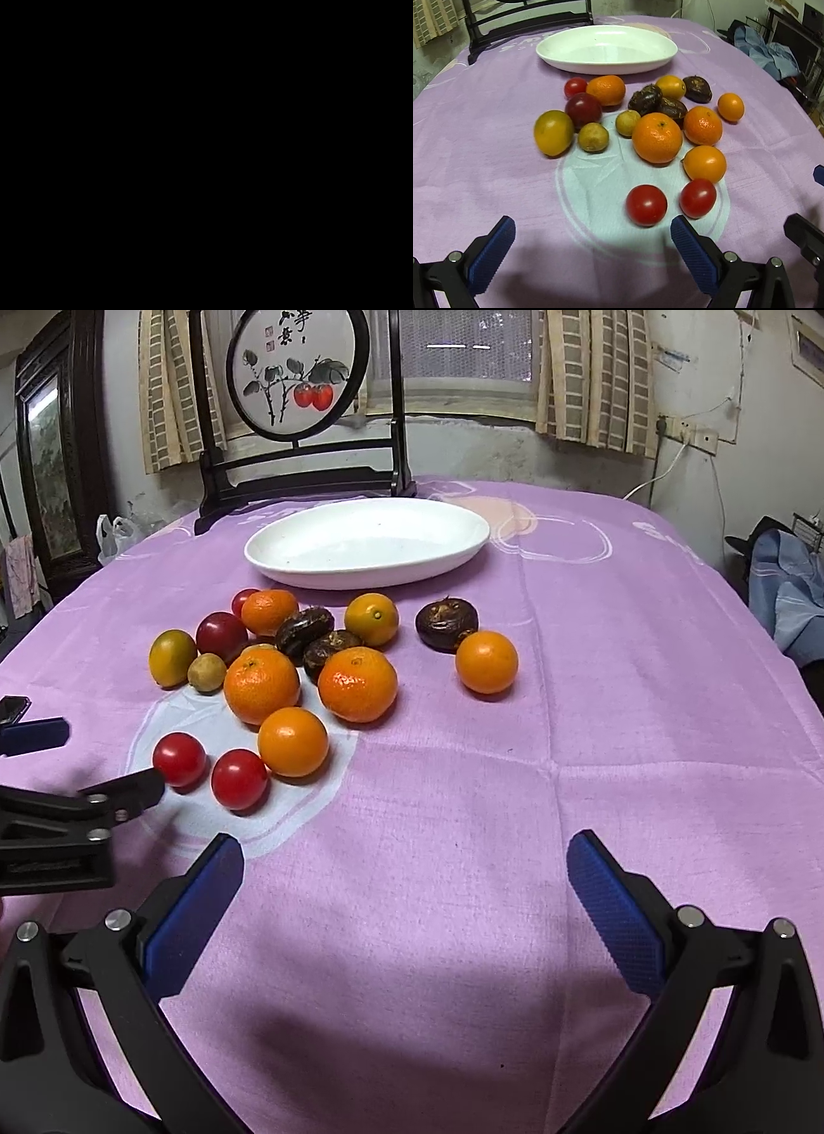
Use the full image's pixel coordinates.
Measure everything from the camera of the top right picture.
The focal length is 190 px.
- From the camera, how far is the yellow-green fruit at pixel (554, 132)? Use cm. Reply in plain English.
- In this image, the depth of the yellow-green fruit at pixel (554, 132) is roughly 16.0 cm.
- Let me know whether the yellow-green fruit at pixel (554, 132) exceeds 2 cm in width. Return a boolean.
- True
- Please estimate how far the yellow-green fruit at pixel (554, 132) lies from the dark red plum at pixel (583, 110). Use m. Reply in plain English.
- The dark red plum at pixel (583, 110) lies at a distance from the yellow-green fruit at pixel (554, 132) of about 0.038 m.
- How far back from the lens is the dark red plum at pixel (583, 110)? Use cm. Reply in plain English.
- From where the picture was taken, the dark red plum at pixel (583, 110) is about 17.7 cm away.
